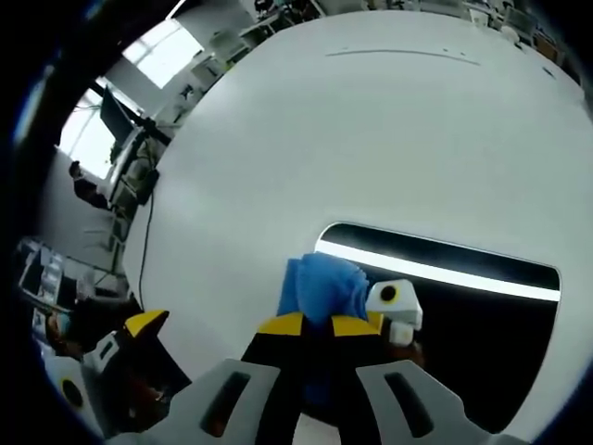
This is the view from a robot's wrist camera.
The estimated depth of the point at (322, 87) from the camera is 0.236 m.
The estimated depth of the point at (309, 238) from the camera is 0.163 m.
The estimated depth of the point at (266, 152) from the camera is 0.224 m.
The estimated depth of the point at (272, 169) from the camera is 0.208 m.
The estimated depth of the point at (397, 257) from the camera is 0.126 m.
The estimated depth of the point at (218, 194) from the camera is 0.234 m.
